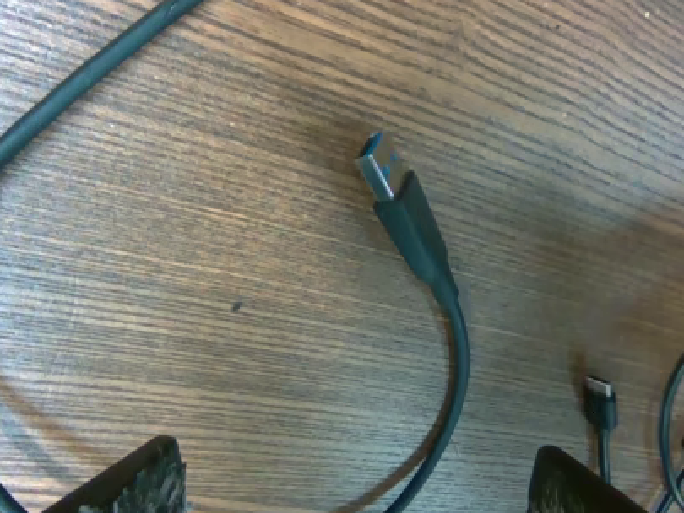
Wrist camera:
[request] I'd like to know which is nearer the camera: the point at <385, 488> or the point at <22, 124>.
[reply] The point at <22, 124>
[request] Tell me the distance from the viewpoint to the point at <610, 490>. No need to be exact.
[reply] 72 mm
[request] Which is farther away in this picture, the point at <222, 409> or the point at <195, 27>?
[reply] The point at <222, 409>
